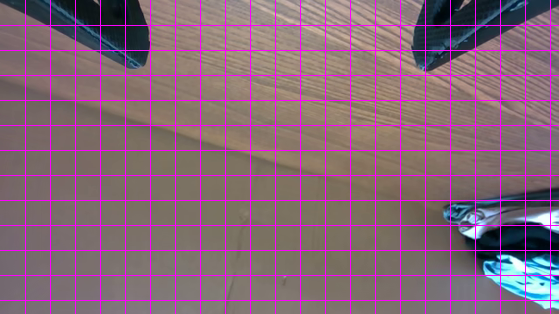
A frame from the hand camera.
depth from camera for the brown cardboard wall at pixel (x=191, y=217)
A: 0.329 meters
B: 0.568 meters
B

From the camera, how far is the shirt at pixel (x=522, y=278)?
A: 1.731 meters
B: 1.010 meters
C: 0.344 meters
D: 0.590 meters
D

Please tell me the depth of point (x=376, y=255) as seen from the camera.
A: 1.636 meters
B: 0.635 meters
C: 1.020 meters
B

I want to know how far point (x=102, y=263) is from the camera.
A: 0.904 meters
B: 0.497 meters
B

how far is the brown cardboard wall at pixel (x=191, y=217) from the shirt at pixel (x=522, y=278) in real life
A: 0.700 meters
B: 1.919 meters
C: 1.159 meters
A

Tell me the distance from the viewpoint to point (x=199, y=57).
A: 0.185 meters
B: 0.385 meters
B

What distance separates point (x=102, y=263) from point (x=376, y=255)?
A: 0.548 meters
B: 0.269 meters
A

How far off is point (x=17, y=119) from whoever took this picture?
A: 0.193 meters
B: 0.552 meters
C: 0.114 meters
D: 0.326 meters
B

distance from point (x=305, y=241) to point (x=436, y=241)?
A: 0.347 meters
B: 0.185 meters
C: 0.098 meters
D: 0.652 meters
A

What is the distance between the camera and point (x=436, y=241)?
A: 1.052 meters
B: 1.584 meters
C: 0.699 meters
C

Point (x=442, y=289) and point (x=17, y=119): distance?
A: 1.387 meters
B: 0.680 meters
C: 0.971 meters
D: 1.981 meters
C

